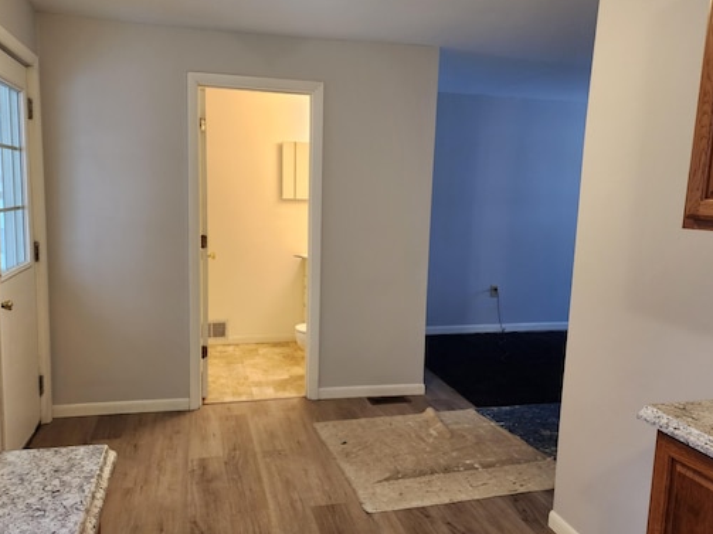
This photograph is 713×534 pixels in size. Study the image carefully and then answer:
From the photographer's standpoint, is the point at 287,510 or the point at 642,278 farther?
the point at 287,510

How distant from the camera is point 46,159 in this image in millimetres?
3350

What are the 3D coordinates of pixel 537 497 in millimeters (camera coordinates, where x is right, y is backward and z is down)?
(858, -2769, 1095)

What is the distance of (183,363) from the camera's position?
3714 millimetres

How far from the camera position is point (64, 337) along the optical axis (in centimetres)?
351

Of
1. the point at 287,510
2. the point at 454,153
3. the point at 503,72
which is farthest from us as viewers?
the point at 454,153

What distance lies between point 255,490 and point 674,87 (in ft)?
7.76

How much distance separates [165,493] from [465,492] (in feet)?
4.65

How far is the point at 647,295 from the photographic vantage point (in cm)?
199

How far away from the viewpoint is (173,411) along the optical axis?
12.2 feet

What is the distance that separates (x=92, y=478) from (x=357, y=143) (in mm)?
2994

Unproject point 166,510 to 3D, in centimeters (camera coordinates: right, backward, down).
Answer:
(-84, -256, 108)

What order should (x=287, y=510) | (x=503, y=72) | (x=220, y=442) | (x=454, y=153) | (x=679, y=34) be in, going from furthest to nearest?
1. (x=454, y=153)
2. (x=503, y=72)
3. (x=220, y=442)
4. (x=287, y=510)
5. (x=679, y=34)

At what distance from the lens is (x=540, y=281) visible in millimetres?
6288

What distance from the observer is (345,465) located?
119 inches

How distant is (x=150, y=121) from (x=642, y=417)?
3040 millimetres

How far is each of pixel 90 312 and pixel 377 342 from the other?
1848 mm

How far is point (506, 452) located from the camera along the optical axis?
10.5 feet

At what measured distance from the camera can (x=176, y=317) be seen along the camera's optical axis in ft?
12.0

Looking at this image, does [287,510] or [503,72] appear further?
[503,72]

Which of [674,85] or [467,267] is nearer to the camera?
[674,85]

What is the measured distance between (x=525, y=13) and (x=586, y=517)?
2412 mm

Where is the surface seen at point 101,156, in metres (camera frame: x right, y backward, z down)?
(-1.49, -3.43, -0.64)
